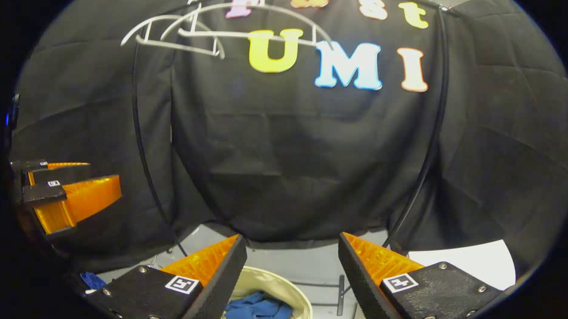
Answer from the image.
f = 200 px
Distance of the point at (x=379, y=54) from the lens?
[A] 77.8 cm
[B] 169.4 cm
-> [A]
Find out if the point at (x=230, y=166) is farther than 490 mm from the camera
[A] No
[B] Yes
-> [B]
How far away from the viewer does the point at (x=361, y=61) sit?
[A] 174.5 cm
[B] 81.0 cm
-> [B]
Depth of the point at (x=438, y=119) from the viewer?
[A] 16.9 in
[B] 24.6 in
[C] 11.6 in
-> [C]
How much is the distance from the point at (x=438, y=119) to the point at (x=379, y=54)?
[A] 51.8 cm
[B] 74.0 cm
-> [B]
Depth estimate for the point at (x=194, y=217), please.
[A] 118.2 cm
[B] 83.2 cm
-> [A]
